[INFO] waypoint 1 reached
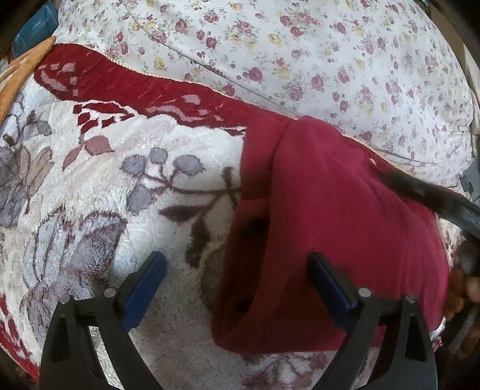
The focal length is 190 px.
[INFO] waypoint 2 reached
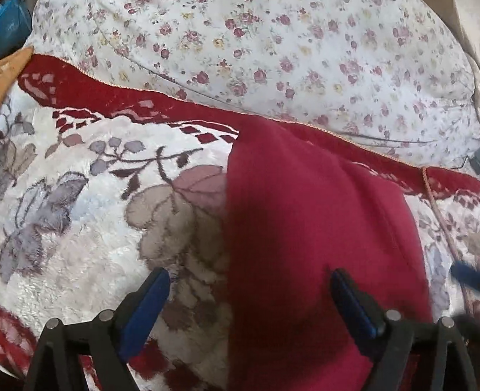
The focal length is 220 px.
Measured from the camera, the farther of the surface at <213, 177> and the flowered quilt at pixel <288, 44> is the flowered quilt at pixel <288, 44>.
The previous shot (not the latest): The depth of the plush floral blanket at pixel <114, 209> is 11.4 cm.
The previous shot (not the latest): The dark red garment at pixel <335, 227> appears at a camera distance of 12.0 cm.
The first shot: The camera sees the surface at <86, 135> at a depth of 16.8 cm.
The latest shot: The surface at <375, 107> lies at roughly 40.2 cm from the camera.
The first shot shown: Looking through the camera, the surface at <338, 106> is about 27.5 cm away.
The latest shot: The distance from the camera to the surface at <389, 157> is 45.3 cm.
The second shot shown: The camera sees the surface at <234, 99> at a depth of 39.9 cm.
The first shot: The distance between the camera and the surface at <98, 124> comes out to 18.1 cm.
